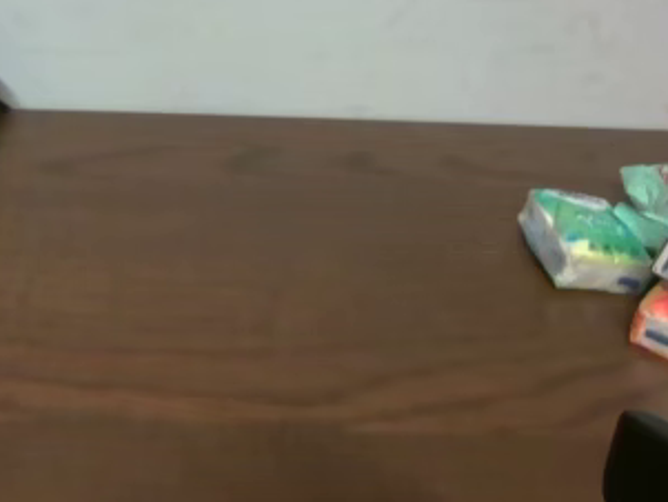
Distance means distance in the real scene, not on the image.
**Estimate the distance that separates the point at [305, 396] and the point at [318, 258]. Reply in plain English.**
Looks like 4.7 inches.

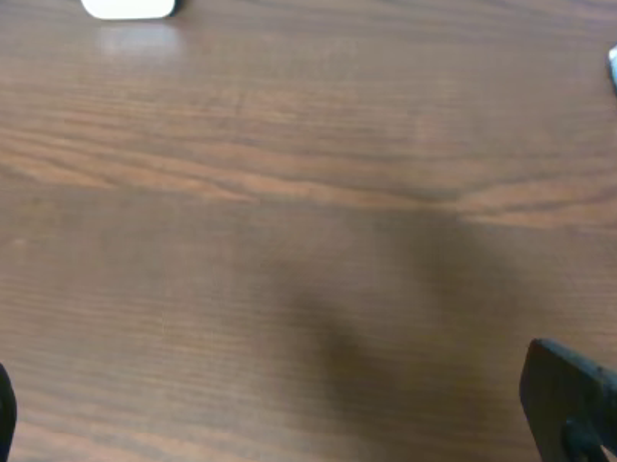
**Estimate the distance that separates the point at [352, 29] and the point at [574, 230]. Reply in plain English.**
Looks like 10.1 inches.

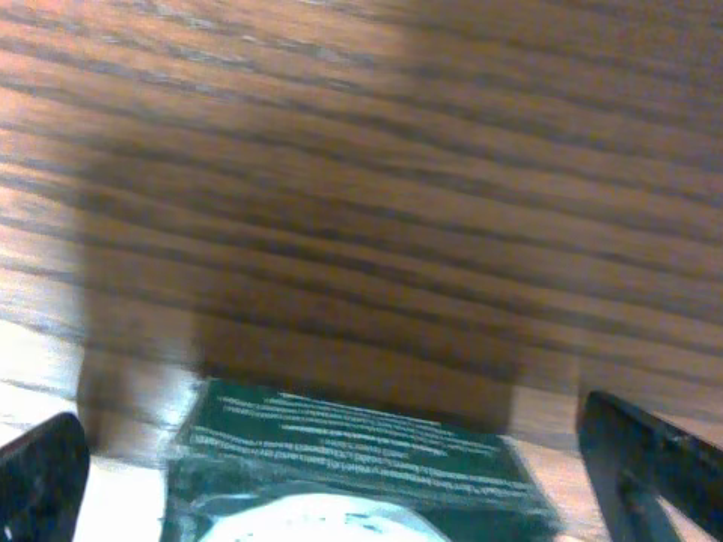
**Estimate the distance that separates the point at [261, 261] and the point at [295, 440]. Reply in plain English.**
Looks like 1.3 inches.

